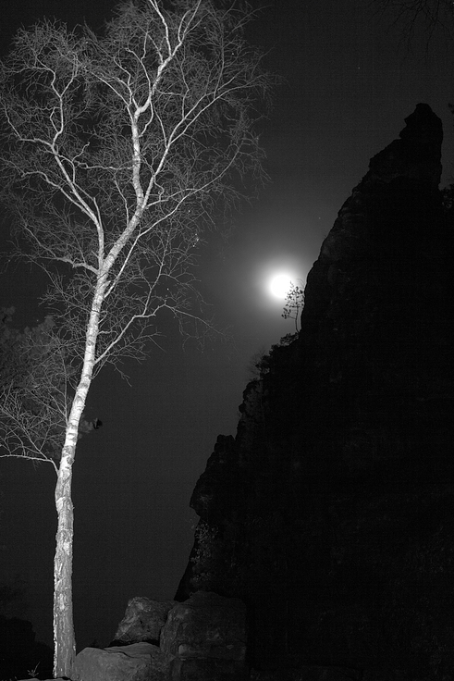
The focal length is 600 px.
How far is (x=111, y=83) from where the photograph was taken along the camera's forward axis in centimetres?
1283

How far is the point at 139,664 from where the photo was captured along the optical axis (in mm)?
7202

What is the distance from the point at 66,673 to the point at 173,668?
2.85 meters

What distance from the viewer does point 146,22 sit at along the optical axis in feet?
41.7

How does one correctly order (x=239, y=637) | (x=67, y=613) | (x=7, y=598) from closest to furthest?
(x=239, y=637) → (x=67, y=613) → (x=7, y=598)

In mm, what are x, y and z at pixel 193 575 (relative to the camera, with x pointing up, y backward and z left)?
(-4541, -11719, 641)

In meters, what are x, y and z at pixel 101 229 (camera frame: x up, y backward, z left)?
(2.25, -12.15, 2.55)

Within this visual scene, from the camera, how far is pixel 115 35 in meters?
12.5

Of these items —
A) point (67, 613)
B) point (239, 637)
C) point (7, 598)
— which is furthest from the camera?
point (7, 598)

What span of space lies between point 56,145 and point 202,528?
8772mm

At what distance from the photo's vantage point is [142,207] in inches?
483

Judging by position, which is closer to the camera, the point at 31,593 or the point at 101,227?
the point at 101,227

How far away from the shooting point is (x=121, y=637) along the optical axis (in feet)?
28.2

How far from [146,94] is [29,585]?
1318 centimetres

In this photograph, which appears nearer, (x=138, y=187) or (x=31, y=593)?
(x=138, y=187)

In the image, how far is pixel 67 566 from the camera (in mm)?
9717

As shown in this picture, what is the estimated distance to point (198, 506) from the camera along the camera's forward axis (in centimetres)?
1393

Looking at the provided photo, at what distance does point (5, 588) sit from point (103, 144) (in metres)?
11.7

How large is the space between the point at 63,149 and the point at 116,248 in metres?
2.48

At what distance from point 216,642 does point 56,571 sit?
374cm

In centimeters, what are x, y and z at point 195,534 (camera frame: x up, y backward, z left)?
(-434, -1355, 70)

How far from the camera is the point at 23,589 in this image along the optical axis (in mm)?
16464
